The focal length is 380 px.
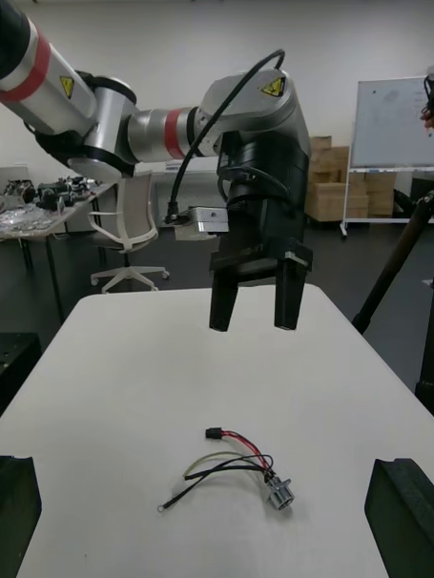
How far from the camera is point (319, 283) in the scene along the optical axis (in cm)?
334.9

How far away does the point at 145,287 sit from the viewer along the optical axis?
3.190 m

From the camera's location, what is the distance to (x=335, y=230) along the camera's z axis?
4973mm

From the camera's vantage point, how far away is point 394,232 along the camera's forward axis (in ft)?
15.520

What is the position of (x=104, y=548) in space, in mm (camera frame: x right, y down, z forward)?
(-130, 301, 426)

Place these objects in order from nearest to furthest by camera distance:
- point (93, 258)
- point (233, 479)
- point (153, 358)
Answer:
1. point (233, 479)
2. point (153, 358)
3. point (93, 258)

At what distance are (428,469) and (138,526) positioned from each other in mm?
392

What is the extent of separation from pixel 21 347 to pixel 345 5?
5.115 m

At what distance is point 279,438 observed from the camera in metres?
0.581

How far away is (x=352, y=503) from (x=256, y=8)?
5.259m

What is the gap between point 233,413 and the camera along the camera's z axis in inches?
25.10

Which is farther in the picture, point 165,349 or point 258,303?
point 258,303

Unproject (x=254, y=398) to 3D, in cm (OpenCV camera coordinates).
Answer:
(6.6, 19.6, 67.4)

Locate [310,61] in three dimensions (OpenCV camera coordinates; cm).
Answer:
(114.5, -279.2, 457.8)

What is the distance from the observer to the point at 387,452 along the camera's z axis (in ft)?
1.792

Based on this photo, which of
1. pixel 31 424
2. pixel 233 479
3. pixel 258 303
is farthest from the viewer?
pixel 258 303

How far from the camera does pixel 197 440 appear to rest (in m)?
0.583

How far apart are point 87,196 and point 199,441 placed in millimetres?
3310

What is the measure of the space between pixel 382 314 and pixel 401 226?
270.0cm

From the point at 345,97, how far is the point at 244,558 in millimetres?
5365

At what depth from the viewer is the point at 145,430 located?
1.982ft

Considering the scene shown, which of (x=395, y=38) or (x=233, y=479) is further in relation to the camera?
(x=395, y=38)

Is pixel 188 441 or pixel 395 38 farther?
pixel 395 38
